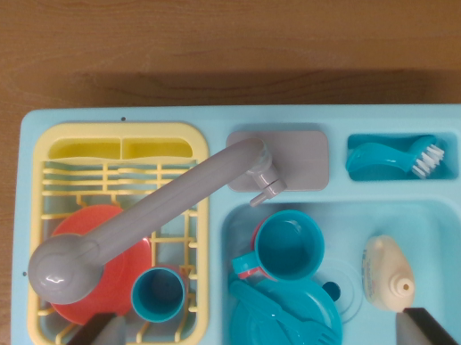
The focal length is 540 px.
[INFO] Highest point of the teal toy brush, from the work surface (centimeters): 10.2
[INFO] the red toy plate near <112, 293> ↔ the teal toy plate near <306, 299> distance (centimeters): 16.9
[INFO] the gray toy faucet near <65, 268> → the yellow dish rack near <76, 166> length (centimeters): 24.7
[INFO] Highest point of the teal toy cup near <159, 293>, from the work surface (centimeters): 11.1
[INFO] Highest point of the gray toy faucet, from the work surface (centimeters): 30.1
